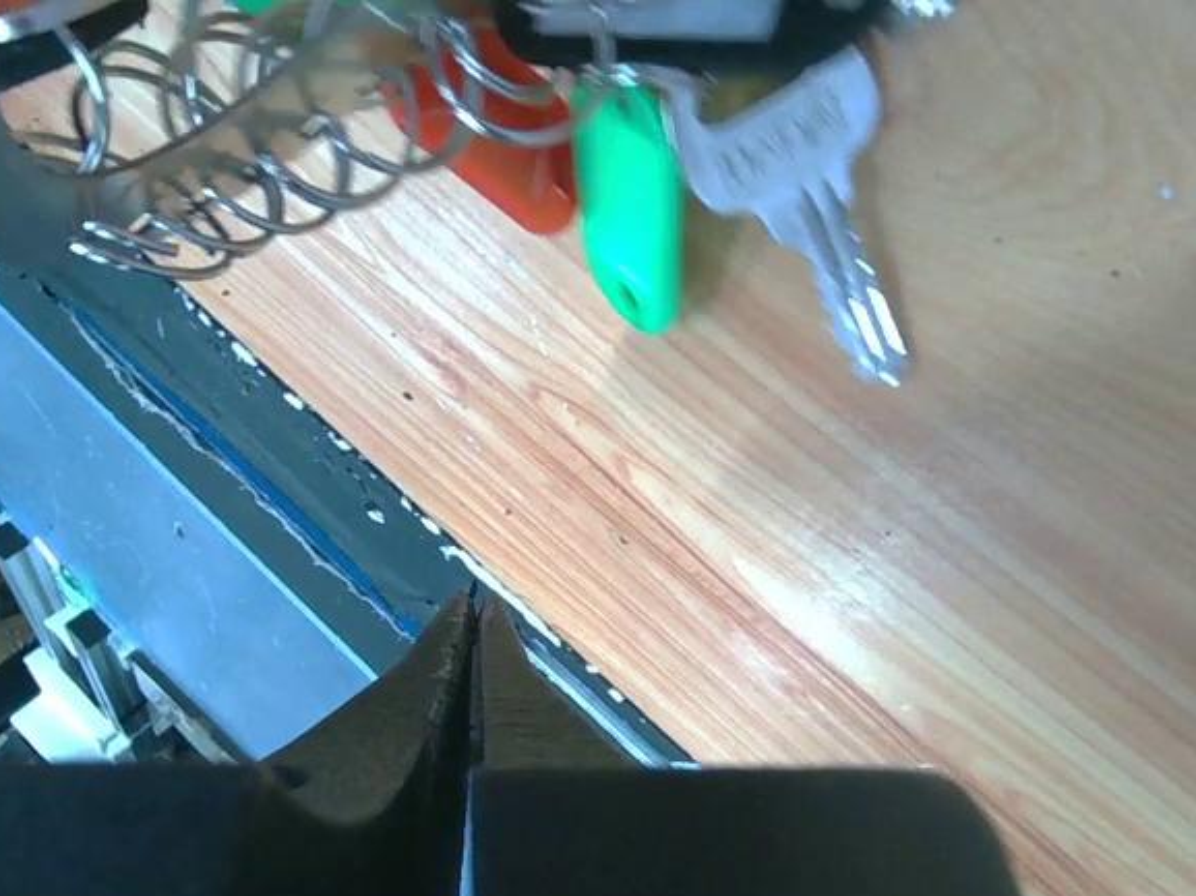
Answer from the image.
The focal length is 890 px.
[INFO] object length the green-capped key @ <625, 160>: 38 mm
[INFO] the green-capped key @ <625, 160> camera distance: 129 mm
